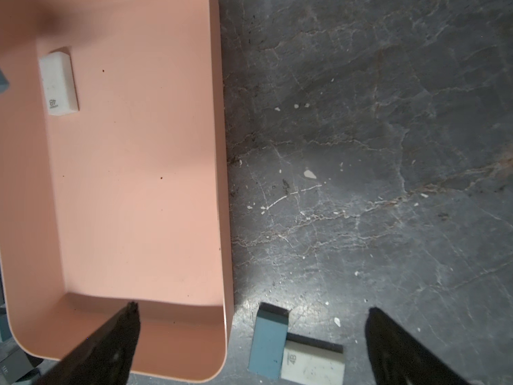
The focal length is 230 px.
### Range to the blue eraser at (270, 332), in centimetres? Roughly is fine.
18cm.

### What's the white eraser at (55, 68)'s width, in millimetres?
27mm.

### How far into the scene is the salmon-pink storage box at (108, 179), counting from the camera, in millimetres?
201mm.

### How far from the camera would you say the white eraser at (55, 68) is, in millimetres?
193mm.

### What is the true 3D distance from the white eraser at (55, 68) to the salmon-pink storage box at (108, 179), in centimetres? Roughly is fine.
10cm.

